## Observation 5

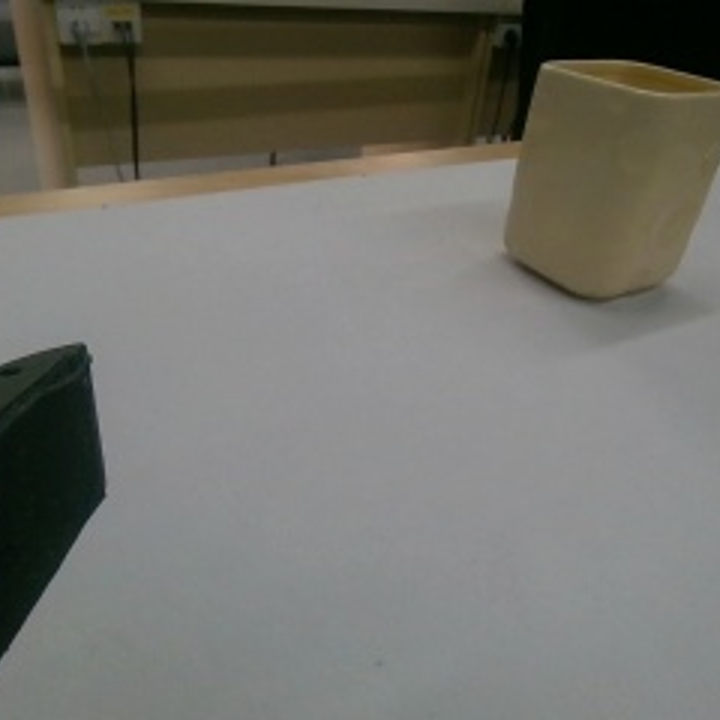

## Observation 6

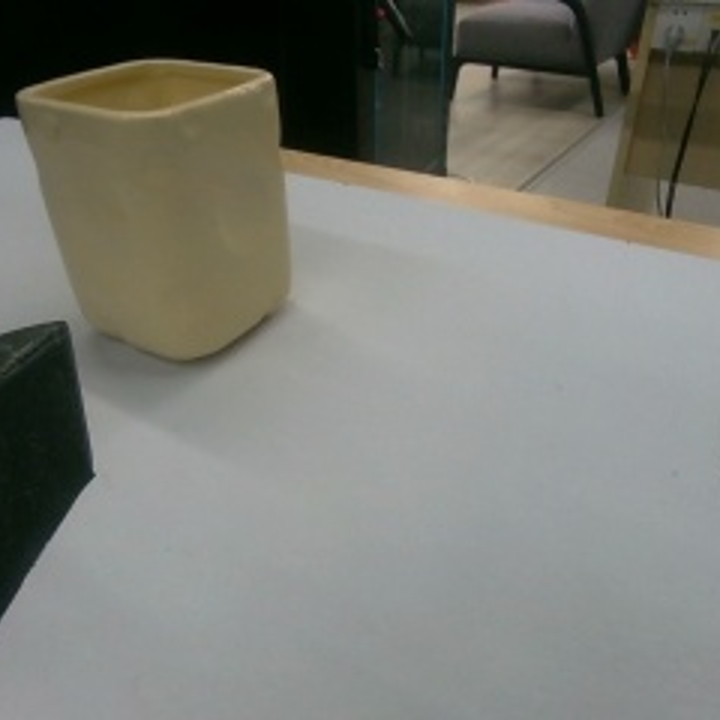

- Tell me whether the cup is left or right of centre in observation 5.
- right
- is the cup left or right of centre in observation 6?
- left
